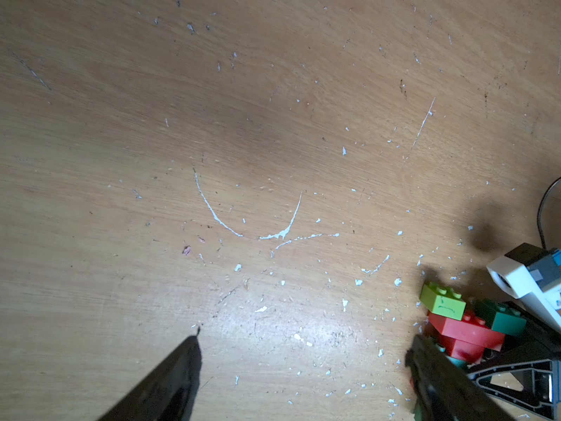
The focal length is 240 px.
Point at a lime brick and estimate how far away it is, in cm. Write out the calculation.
Pixel: (442, 301)
Endpoints: (438, 314), (447, 287)
Size in the image = √((447 - 438)² + (314 - 287)²) = 28 px
True size ≈ 3.0 cm
Depth = focal length × true size / size in the image = 240 × 3.0 / 28 = 25.7 cm
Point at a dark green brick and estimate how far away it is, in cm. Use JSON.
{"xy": [500, 318], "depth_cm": 26.0}
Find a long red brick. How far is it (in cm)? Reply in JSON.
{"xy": [468, 329], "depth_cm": 25.9}
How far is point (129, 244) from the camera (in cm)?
19.7
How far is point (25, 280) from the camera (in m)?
0.180
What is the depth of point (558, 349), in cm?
22.3
